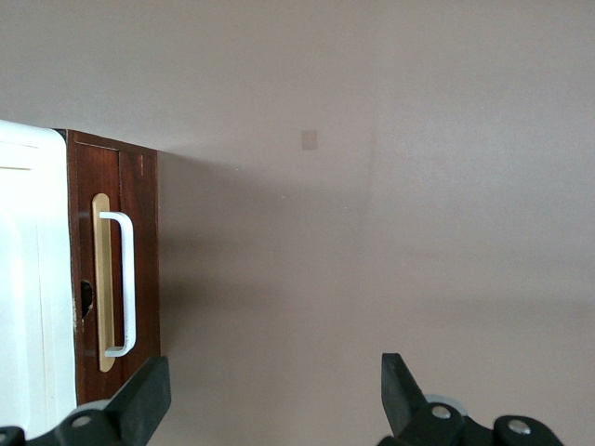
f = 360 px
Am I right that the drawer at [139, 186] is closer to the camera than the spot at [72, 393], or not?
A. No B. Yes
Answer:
A.
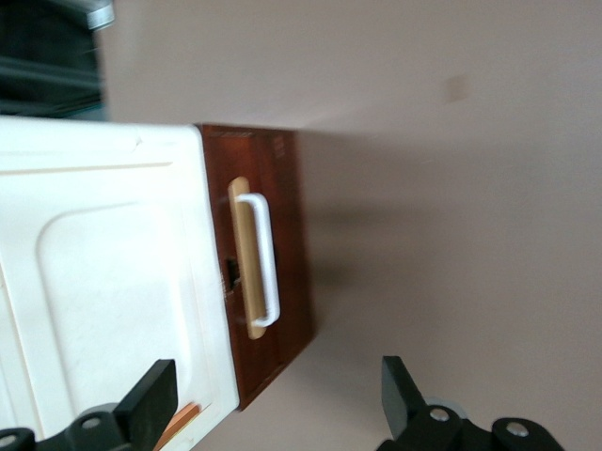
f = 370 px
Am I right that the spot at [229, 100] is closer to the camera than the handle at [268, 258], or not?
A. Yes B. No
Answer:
B.
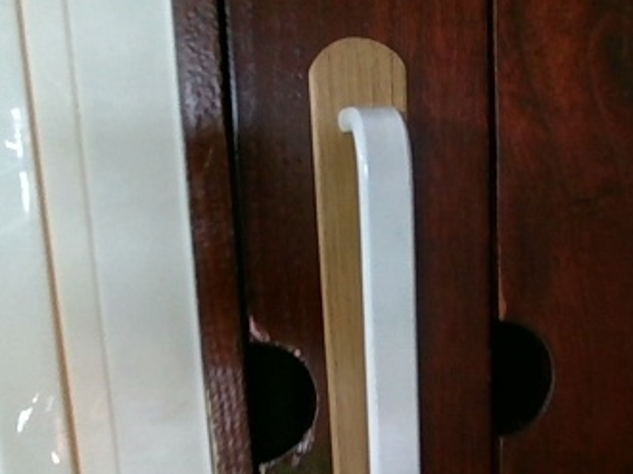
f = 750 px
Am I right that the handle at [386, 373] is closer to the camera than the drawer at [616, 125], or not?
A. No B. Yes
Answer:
B.
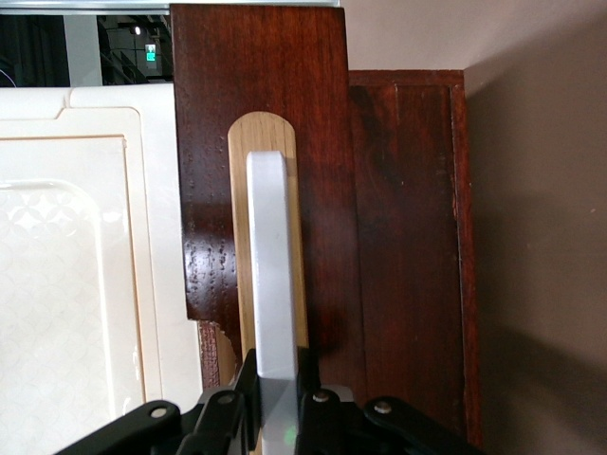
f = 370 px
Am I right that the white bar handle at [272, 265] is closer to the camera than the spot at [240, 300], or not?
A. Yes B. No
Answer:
A.
